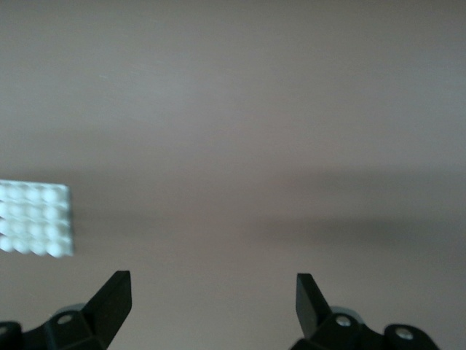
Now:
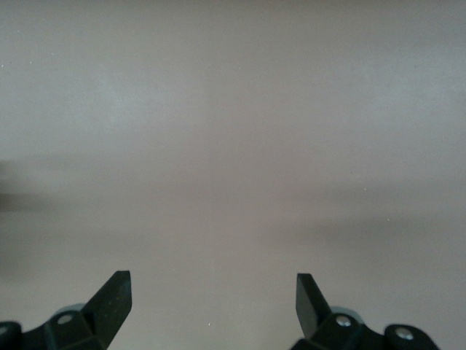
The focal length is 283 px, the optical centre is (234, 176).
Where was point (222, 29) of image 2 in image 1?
[388, 31]
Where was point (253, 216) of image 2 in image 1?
[400, 276]
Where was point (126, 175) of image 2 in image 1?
[240, 212]
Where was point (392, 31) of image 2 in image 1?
out of view
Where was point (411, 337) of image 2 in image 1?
on the gripper
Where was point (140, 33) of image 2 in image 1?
[275, 36]
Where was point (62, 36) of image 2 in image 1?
[175, 39]
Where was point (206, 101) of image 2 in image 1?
[355, 126]
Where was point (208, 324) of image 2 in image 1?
out of view
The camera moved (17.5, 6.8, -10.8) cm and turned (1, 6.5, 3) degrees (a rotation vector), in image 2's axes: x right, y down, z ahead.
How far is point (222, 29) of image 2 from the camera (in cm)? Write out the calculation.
In image 1: (388, 31)
Lens distortion: small
Corrected for the turn = (388, 31) rotated by (-1, -6.5, -3) degrees = (341, 38)
Disparity in x = 341 - 222 = 119 px
Pixels from centre = 341 - 234 = 107 px
Depth = (focal length × move right - pixels from centre × move ahead) / disparity = (283 × 17.5 - 107 × (-10.8)) / 119 = (4952.5 - (-1155.6)) / 119 = 6108.1 / 119 = 51.3 cm
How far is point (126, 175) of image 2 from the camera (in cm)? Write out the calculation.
In image 1: (240, 212)
Lens distortion: small
Corrected for the turn = (240, 212) rotated by (-1, -6.5, -3) degrees = (210, 218)
Disparity in x = 210 - 126 = 84 px
Pixels from centre = 210 - 234 = -24 px
Depth = (focal length × move right - pixels from centre × move ahead) / disparity = (283 × 17.5 - (-24) × (-10.8)) / 84 = (4952.5 - 259.2) / 84 = 4693.3 / 84 = 55.9 cm
